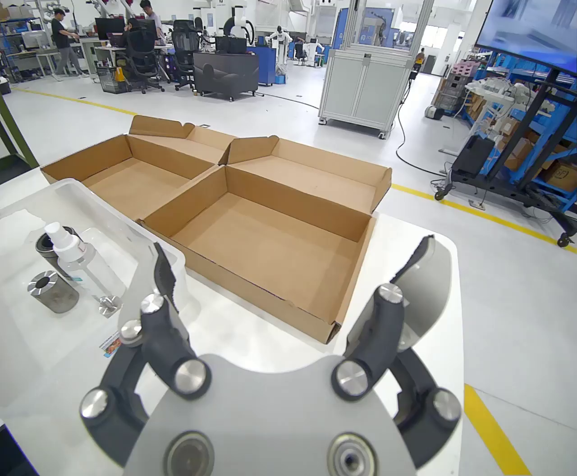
Q: What's the distance from my viewpoint to pixel [306, 89]? (in m) Leave out the unit.
A: 4.13
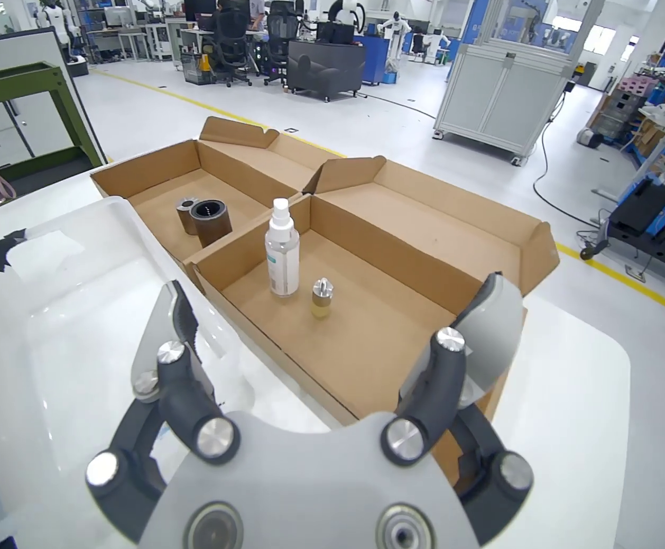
Q: What's the distance from my viewpoint to pixel [575, 355]? (in m) Leave out the unit.
A: 0.32
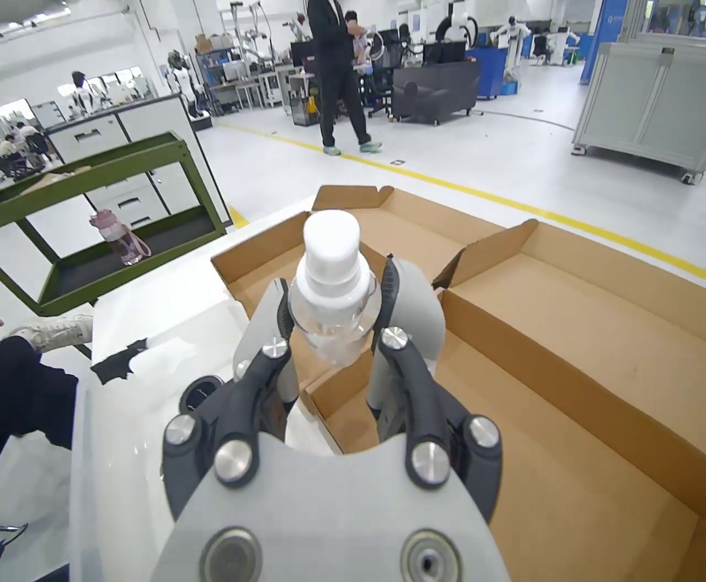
Q: What's the distance from my viewpoint to pixel [194, 109]? (in m) Leave out the unit.
A: 4.79
